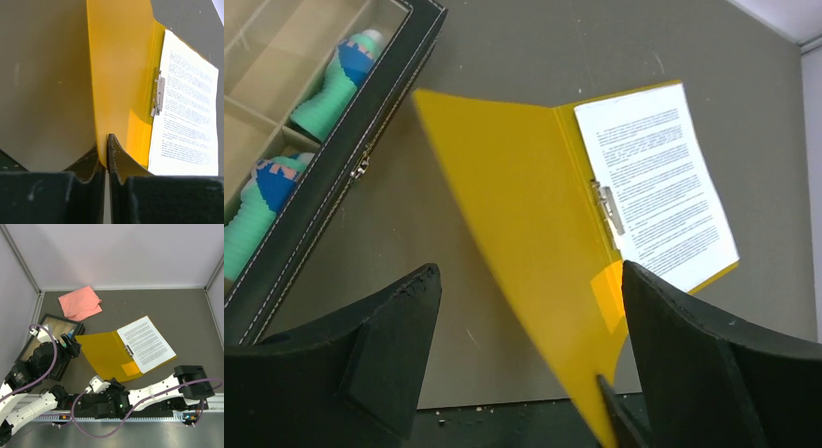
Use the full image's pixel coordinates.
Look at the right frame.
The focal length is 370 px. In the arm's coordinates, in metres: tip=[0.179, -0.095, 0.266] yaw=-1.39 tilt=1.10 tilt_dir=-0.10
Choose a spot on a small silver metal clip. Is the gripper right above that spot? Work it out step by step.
Small silver metal clip: pixel (606, 206)
Spot straight below the gripper: (413, 278)
Error right in the picture ≈ 0.248 m
Error up in the picture ≈ 0.098 m
Picture right, in the arm's axes = (cos(yaw), sin(yaw)) = (cos(-1.39), sin(-1.39)) = (0.180, -0.984)
Picture up, in the arm's axes = (-sin(yaw), cos(yaw)) = (0.984, 0.180)
Move = error right · picture right + error up · picture up = 0.248 · (0.180, -0.984) + 0.098 · (0.984, 0.180) = (0.141, -0.226) m
Target = tip + move = (0.179, -0.095) + (0.141, -0.226) = (0.320, -0.321) m
Length of the move = √(0.141² + (-0.226)²) = 0.266 m
Lined up (within 0.02 m)? 0.266 ≥ 0.02, so no
